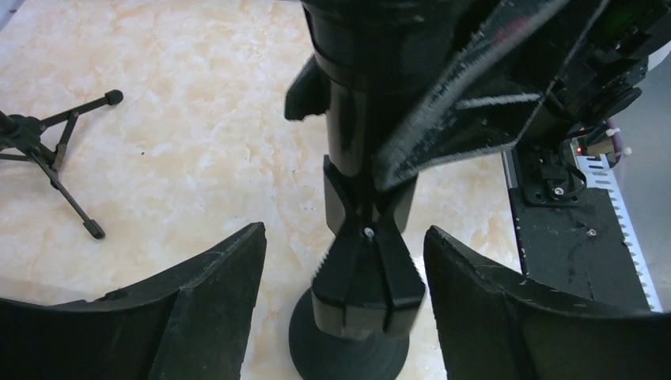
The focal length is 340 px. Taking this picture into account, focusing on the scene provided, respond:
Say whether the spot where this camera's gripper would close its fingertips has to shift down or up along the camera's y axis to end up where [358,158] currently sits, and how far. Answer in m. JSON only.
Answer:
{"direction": "up", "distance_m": 0.030}

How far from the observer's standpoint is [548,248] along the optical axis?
0.361 m

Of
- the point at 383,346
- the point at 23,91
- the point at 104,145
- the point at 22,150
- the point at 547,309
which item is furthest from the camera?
the point at 23,91

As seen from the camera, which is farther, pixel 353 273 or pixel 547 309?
pixel 353 273

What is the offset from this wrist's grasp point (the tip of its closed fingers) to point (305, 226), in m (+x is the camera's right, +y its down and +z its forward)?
(-0.038, 0.019, 0.218)

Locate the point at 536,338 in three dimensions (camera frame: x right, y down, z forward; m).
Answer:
(0.035, 0.027, 0.061)

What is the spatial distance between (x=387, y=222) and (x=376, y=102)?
0.054 meters

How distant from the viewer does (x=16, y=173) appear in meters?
0.385

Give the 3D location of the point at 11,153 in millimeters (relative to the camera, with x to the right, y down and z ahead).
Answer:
(-384, -43, 394)

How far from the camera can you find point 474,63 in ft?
0.339

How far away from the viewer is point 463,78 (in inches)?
4.10

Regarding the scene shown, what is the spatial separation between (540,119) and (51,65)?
24.85 inches

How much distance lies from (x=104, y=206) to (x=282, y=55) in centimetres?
29.8

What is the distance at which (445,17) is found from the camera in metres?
0.089

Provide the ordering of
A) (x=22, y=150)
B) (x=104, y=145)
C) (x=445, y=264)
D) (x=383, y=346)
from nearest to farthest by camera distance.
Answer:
(x=445, y=264) < (x=383, y=346) < (x=22, y=150) < (x=104, y=145)

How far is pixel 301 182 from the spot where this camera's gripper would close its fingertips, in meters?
0.249

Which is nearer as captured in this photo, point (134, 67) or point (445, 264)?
point (445, 264)

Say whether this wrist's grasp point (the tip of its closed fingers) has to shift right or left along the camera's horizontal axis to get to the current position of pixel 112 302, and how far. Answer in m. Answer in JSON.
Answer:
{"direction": "left", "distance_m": 0.047}

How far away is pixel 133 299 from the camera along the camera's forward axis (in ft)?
0.234

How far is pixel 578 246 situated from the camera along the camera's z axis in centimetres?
36.0

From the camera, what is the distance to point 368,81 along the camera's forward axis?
0.098 meters

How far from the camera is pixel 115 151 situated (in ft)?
1.323

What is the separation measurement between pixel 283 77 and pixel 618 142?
17.31 inches

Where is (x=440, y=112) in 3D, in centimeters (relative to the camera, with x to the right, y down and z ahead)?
(3.0, -2.4, 10.4)

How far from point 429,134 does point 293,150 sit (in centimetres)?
31.6

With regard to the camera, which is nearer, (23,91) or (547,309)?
(547,309)

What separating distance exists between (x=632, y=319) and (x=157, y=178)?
1.397ft
